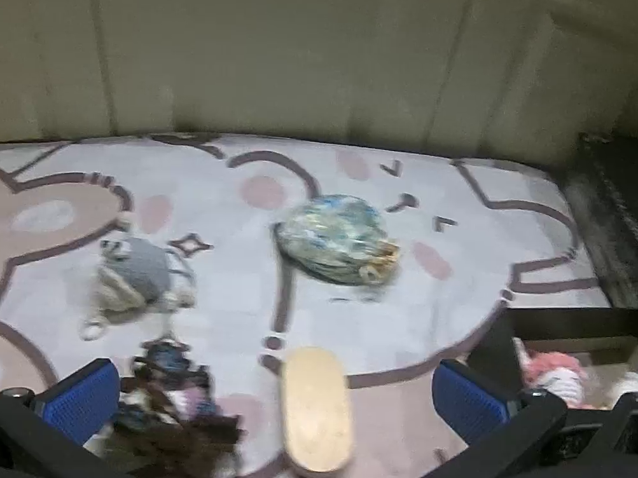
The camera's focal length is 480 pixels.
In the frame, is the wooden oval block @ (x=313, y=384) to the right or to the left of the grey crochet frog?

right

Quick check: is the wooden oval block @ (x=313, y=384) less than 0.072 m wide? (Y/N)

Y

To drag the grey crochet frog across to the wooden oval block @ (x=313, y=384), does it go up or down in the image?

down

